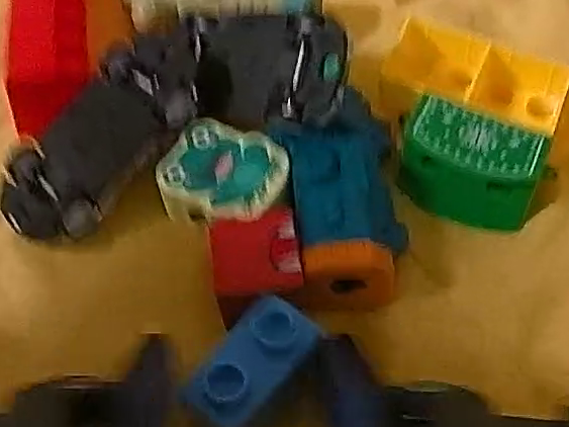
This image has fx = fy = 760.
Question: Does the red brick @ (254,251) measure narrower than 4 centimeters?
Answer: yep

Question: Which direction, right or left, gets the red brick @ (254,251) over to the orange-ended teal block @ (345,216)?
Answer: right

